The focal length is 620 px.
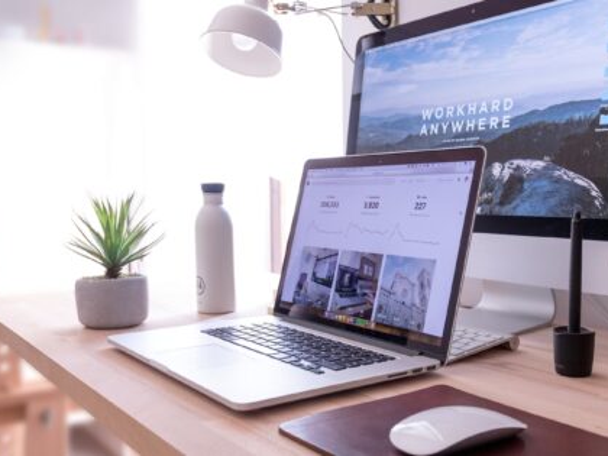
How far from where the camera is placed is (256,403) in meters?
0.50

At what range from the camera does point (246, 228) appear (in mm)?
1948

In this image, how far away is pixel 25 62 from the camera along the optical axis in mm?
2149

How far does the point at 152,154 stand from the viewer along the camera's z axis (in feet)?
8.32

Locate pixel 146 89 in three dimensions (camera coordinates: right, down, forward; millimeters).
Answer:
(-622, -551, 2509)

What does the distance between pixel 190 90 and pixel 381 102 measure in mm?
1546

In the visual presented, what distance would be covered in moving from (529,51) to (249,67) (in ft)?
1.70

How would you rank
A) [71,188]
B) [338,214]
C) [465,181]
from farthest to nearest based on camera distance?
1. [71,188]
2. [338,214]
3. [465,181]

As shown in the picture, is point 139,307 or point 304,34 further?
point 304,34

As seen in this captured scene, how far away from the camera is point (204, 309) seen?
3.18 feet

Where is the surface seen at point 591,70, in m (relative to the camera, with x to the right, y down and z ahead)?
(0.33, -0.18, 0.71)

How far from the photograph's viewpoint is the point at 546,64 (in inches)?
29.7

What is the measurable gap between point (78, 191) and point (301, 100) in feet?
3.60

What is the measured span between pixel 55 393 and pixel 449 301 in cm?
160

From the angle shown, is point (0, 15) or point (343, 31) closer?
point (343, 31)

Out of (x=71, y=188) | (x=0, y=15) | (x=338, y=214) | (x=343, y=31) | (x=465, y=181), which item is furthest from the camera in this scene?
(x=71, y=188)

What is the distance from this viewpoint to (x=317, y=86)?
1611 mm

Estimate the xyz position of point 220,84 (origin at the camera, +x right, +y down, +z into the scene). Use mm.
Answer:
(-292, -504, 2212)

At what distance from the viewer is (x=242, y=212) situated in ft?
6.48

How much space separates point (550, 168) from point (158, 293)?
0.75 metres

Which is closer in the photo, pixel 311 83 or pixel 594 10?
pixel 594 10

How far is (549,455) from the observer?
0.40 metres

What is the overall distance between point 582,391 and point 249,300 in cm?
62
